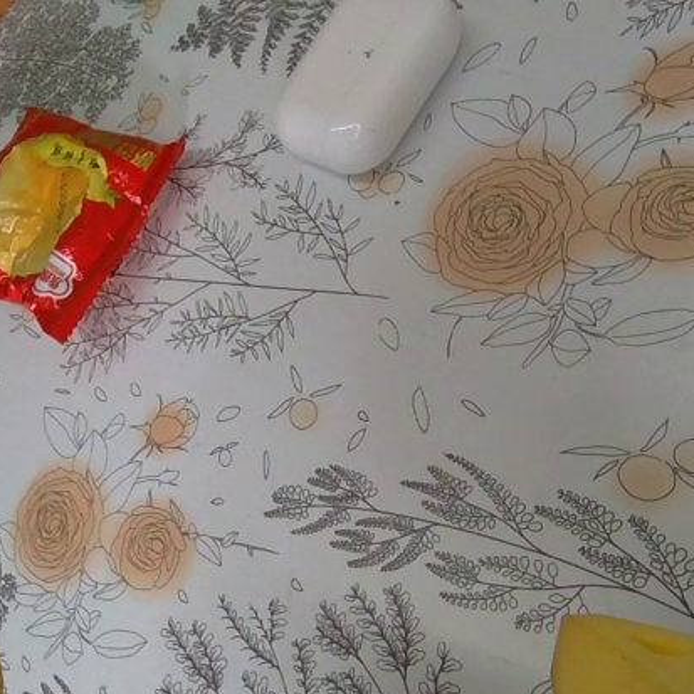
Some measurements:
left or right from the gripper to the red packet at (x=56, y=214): left
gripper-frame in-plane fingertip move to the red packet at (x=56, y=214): left by 8 cm / up by 3 cm
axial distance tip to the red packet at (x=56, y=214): 19 cm
